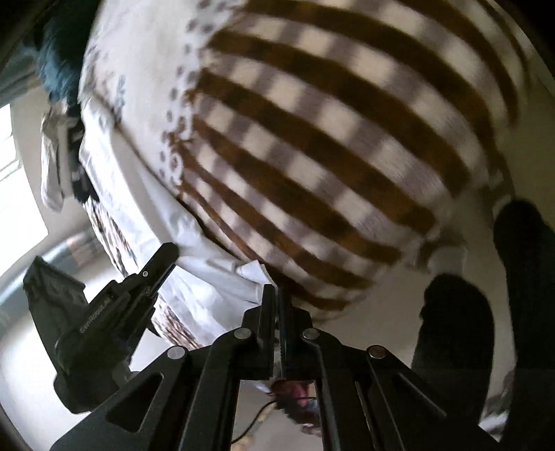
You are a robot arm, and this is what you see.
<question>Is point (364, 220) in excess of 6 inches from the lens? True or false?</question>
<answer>False</answer>
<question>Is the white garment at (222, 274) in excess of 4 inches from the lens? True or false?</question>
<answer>True</answer>
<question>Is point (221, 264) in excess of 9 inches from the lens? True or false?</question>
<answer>False</answer>
